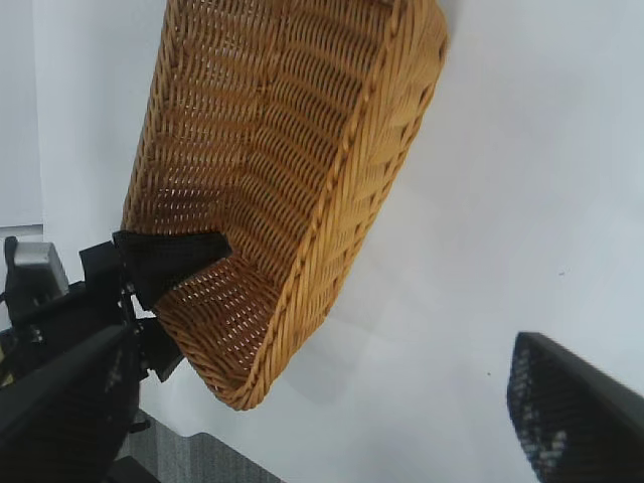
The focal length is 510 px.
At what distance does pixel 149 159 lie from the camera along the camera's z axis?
38.4 cm

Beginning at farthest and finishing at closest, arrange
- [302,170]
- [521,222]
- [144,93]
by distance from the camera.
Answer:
[144,93]
[302,170]
[521,222]

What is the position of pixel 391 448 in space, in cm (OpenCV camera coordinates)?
(4.4, 14.5, 34.4)

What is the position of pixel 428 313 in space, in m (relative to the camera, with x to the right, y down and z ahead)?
(0.064, 0.051, 0.319)

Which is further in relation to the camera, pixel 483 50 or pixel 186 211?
pixel 186 211

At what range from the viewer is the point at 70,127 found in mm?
605

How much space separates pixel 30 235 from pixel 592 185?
2.348 ft

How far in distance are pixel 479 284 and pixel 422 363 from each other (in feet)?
0.21

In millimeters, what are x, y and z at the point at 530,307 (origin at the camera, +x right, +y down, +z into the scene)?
(111, 42, 281)

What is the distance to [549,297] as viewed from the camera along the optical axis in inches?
10.78

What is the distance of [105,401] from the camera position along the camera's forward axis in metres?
0.10

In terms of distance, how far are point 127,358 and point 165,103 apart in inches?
11.32

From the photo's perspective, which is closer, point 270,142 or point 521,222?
point 521,222

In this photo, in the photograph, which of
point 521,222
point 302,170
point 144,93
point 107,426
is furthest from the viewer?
point 144,93

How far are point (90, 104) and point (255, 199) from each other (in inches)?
11.28

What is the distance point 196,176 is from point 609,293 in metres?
0.29

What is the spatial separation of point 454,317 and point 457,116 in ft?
0.39

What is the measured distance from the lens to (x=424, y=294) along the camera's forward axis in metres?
0.32

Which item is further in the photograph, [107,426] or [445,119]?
[445,119]

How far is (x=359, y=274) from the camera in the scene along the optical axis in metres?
0.35

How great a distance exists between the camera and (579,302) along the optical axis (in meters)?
0.27

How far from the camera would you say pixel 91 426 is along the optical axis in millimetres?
99

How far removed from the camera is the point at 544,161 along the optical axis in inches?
10.67
